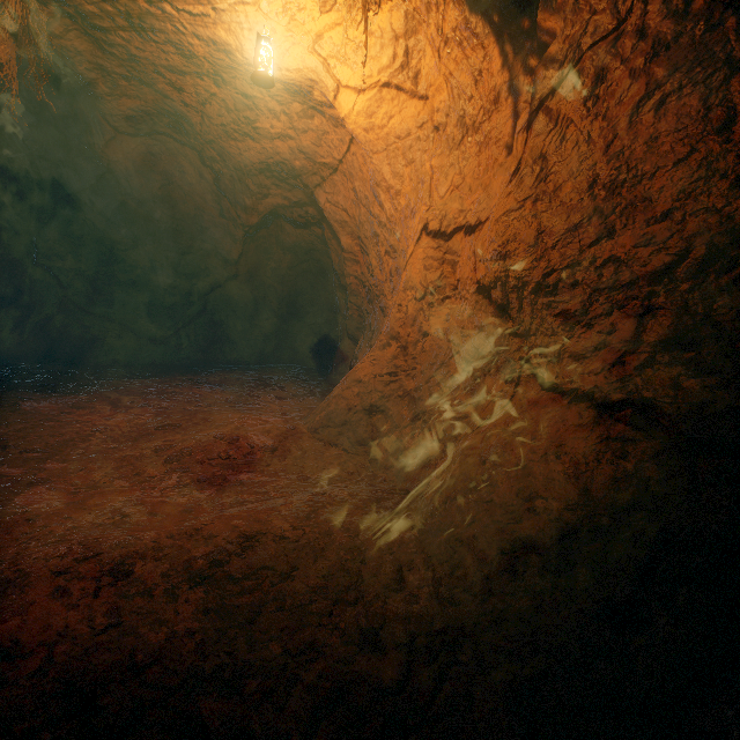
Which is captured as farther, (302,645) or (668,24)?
(668,24)

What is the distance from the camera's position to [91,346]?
7.15m

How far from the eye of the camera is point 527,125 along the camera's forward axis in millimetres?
2633

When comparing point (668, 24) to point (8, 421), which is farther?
point (8, 421)

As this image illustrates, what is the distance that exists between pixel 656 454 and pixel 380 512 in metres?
1.53

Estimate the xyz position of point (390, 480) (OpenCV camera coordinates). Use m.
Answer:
(0.19, 1.02, 3.42)

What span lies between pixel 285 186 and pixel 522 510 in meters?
7.22

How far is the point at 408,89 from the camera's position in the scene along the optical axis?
4.19m

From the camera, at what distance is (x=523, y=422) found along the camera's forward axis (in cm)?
221

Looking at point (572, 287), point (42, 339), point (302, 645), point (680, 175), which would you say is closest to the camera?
point (302, 645)

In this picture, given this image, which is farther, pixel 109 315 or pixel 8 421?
pixel 109 315

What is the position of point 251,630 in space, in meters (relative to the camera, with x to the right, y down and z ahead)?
(-0.47, 1.02, 1.45)

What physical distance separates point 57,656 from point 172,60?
22.2 ft

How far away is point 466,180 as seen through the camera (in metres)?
3.68

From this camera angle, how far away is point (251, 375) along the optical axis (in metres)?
7.41

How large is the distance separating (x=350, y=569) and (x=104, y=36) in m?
7.11

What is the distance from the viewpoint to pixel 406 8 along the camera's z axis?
12.1 ft

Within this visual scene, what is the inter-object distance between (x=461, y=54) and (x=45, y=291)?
850cm

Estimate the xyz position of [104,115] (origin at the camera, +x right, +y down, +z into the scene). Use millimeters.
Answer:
(-4533, -4355, 6320)

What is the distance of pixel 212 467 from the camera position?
334 cm

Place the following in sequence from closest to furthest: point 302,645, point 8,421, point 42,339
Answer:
1. point 302,645
2. point 8,421
3. point 42,339

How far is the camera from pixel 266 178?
7.01 m

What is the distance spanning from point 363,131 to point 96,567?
5135mm
